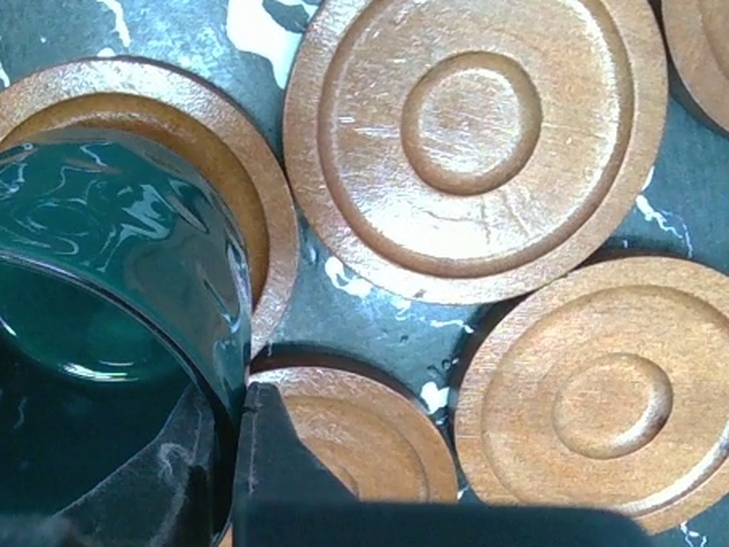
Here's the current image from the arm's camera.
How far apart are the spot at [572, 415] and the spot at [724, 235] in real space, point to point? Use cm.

Approximately 8 cm.

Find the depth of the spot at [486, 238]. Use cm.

Approximately 22 cm.

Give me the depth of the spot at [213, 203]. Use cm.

Approximately 16 cm.

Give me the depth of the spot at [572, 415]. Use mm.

Approximately 250 mm.

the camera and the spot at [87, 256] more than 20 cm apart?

No.

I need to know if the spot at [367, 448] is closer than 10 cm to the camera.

No.

